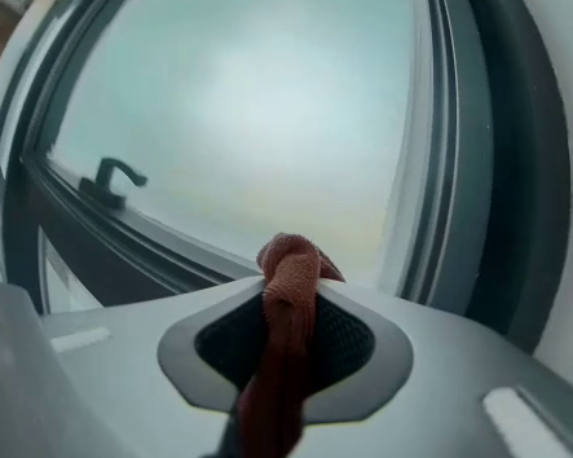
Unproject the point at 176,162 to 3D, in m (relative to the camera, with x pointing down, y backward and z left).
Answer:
(-0.081, -0.223, 0.144)

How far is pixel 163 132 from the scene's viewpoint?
224 mm

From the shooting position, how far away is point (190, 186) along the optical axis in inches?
8.75

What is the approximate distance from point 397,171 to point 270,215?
0.141 m

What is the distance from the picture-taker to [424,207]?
131 millimetres

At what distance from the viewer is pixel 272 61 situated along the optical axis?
0.187 metres

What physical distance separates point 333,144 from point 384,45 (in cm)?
15.6

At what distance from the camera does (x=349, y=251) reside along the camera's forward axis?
0.197 m

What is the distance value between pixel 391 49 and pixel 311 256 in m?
0.265

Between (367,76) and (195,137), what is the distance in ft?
0.739

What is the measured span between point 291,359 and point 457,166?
0.467 feet

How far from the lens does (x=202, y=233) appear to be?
22.5 centimetres

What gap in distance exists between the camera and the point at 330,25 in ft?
0.544

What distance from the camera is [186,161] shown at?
0.220 m

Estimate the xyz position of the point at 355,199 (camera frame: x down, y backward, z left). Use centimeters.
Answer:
(-2.8, -19.1, -7.0)

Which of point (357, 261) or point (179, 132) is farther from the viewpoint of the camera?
point (179, 132)

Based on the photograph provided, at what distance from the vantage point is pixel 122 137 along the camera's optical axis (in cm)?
24.2

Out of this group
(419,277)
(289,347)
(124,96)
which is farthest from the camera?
(124,96)

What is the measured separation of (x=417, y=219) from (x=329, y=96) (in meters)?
0.159

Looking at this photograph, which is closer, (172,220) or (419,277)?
(419,277)

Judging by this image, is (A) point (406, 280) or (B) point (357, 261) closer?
(A) point (406, 280)

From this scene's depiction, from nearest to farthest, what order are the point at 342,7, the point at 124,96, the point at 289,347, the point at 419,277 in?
the point at 289,347 → the point at 419,277 → the point at 342,7 → the point at 124,96

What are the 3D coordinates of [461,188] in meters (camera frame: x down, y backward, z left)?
(-0.020, -0.095, -0.108)
